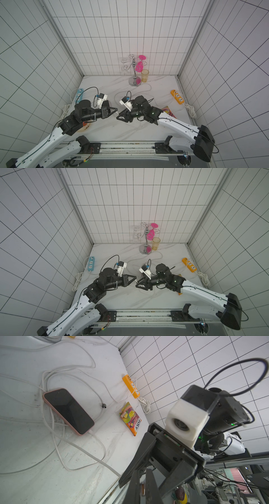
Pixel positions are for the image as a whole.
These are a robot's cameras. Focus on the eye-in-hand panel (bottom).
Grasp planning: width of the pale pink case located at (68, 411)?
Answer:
around 7 centimeters
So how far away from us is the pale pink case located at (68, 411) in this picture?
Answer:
around 30 centimeters
